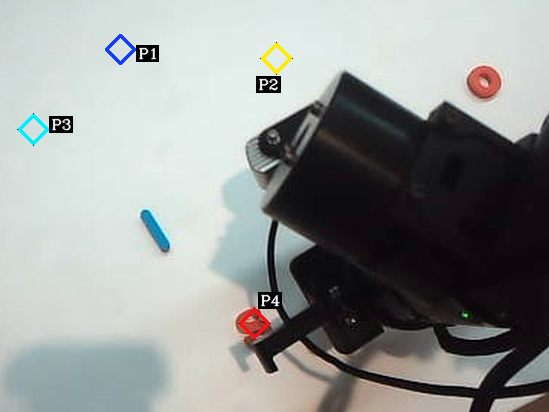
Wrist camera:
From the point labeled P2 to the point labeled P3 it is 7 in.
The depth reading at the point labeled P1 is 19 in.
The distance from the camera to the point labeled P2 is 19 in.
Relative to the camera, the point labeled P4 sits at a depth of 17 in.
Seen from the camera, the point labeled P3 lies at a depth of 18 in.
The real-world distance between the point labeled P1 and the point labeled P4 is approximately 9 in.
